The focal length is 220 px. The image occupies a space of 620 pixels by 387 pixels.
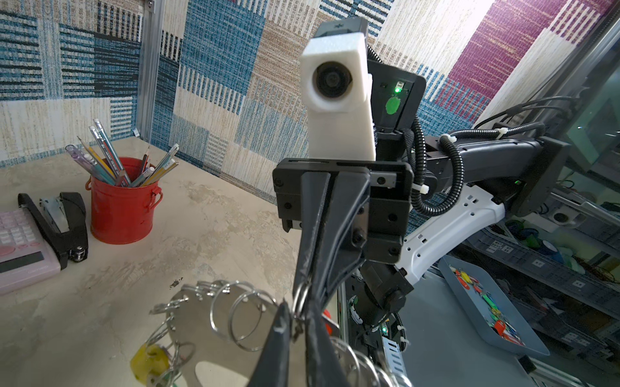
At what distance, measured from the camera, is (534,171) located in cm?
31.8

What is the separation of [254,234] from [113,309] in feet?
0.955

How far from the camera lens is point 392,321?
491 millimetres

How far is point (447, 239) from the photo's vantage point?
380 millimetres

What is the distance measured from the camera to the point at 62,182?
1.432ft

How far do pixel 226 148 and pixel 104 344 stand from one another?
0.542 meters

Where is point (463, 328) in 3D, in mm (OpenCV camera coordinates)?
(444, 353, 578)

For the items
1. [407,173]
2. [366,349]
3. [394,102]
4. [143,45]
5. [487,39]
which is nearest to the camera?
[407,173]

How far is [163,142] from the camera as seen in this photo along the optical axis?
0.749 m

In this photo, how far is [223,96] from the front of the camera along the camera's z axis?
657mm

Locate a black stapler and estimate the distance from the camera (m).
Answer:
(56,227), 0.338 m

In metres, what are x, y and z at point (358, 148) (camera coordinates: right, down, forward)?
(0.044, -0.026, 0.156)

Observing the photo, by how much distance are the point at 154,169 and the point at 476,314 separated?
85.5cm

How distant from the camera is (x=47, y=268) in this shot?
0.296 meters

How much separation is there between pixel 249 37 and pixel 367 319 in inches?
27.45

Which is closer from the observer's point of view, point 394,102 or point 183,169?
point 394,102

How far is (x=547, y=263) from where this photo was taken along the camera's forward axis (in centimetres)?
196.0

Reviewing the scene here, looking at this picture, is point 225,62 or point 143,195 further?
point 225,62
